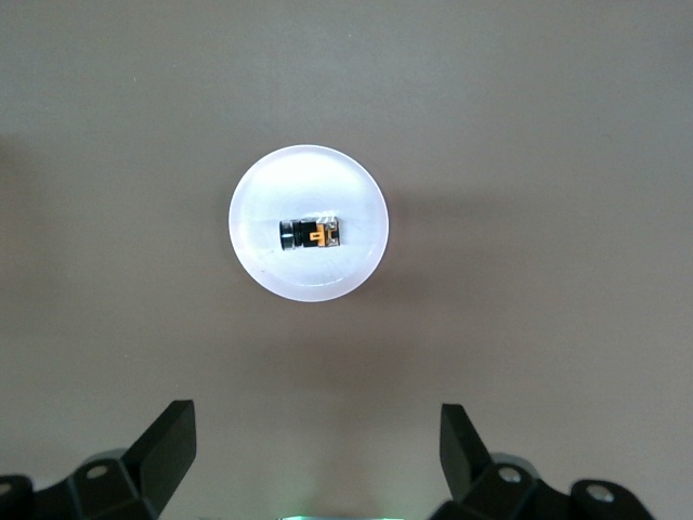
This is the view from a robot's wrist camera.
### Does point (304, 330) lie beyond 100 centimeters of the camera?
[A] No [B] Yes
[A]

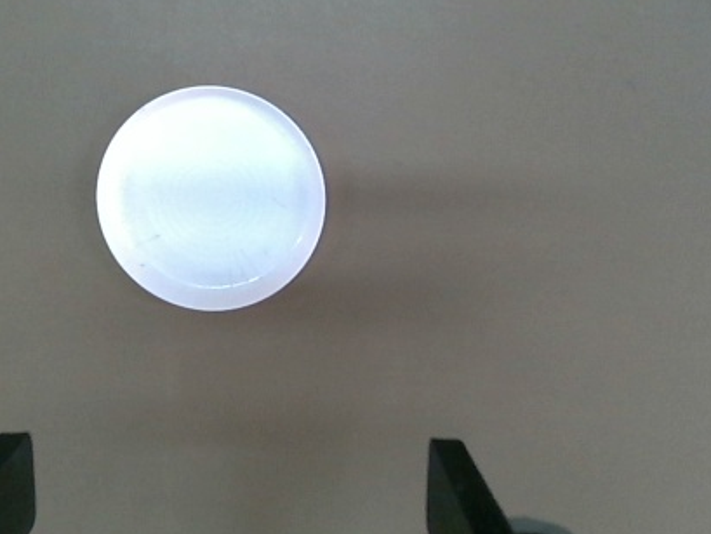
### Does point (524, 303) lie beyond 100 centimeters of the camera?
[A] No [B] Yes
[A]

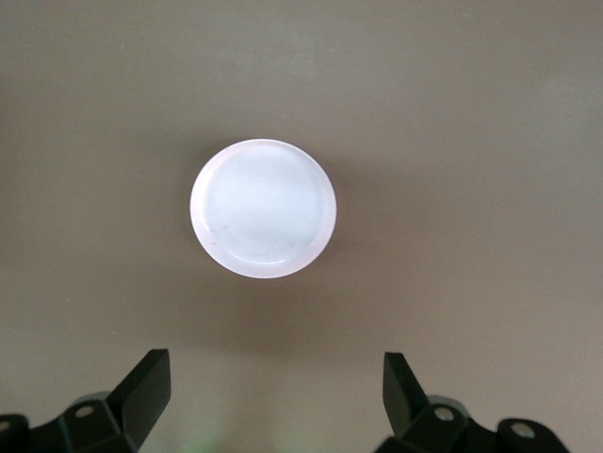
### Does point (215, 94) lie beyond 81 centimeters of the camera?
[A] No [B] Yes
[A]

